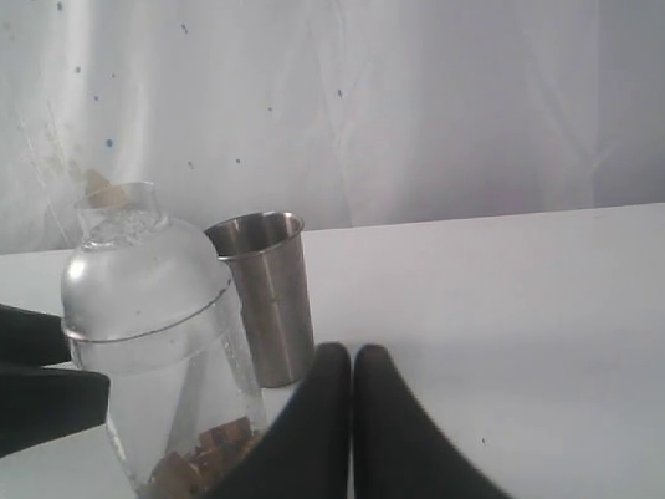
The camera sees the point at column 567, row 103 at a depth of 634 millimeters.
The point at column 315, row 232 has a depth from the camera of 725 millimeters.
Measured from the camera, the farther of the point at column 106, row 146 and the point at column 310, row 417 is the point at column 106, row 146.
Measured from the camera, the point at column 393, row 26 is 652 millimeters away.
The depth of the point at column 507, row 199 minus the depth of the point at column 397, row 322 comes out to 213 millimeters.
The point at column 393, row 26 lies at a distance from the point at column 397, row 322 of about 344 millimeters.
